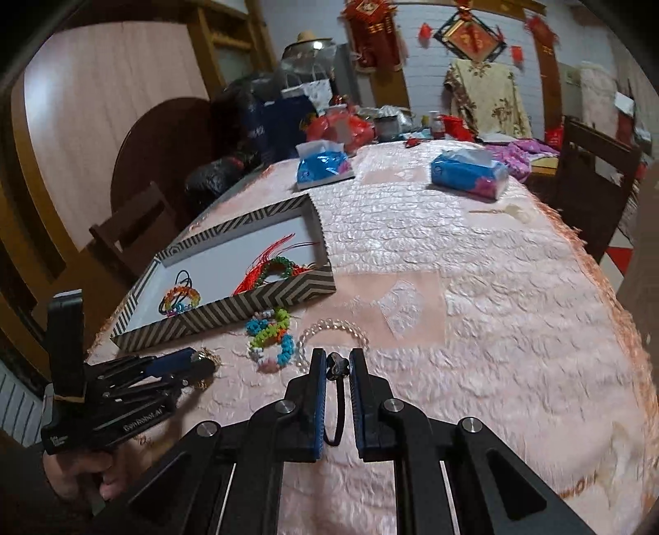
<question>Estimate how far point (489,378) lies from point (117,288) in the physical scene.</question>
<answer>That's roughly 39.7 in.</answer>
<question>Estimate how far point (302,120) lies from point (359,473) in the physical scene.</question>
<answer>That's roughly 40.0 in.</answer>
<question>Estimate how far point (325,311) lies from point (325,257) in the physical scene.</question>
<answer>That's roughly 2.7 in.</answer>
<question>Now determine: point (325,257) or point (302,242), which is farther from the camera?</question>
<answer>My answer is point (302,242).</answer>
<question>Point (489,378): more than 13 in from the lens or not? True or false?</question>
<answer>False.</answer>
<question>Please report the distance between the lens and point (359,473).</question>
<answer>Close to 5.3 in.</answer>
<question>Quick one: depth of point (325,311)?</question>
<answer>9.9 in, roughly.</answer>
